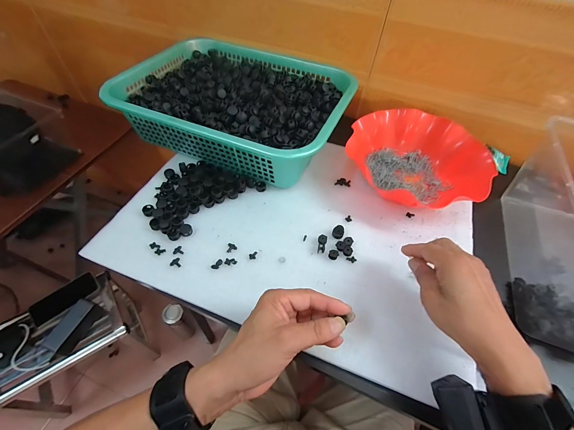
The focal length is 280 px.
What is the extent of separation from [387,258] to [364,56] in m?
0.39

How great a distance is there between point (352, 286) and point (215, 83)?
451 mm

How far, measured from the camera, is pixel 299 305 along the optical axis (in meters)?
0.29

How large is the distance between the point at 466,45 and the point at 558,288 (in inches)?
16.22

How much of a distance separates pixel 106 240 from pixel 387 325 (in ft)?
1.31

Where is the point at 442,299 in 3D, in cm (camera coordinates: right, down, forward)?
(15.8, 8.6, 28.7)

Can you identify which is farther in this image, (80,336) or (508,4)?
(80,336)

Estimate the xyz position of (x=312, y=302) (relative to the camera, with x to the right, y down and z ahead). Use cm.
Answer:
(2.6, 9.1, 29.3)

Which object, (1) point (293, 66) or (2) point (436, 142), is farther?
(1) point (293, 66)

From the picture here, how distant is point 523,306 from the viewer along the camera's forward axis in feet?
1.18

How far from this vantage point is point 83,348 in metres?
0.73

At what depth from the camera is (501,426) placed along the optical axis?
245 millimetres

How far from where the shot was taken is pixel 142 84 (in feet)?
1.75

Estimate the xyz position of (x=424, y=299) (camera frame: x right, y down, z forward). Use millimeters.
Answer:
(146, 90, 303)

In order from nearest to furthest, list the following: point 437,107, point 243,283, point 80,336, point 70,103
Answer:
point 243,283
point 437,107
point 80,336
point 70,103

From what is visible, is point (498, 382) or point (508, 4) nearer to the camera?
point (498, 382)

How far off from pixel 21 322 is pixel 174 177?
0.68m

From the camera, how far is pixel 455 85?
1.757ft

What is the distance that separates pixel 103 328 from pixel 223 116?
2.201 ft

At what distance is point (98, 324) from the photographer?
766 mm

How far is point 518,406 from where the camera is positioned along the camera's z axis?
237 millimetres

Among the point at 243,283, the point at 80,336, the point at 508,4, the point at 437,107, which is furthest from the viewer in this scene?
the point at 80,336

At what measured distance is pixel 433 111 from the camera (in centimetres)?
58.4
